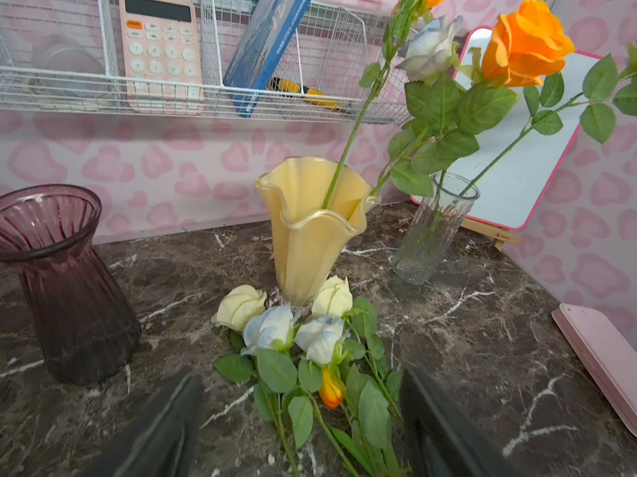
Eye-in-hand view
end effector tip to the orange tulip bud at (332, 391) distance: 0.319 metres
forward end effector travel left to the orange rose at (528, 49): 0.195 metres
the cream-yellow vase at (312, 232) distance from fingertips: 0.224 metres
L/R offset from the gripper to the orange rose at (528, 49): right by 0.178 metres
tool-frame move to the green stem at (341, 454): right by 0.047 metres, then down by 0.299 metres, then forward by 0.124 metres
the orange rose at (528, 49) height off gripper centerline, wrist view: up by 0.095 metres
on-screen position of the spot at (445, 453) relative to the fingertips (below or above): below
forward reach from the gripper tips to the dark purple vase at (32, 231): 0.186 metres
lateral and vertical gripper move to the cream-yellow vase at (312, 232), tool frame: right by 0.012 metres, then down by 0.069 metres
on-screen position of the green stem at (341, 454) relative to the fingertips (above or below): below
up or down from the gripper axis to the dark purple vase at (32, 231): down
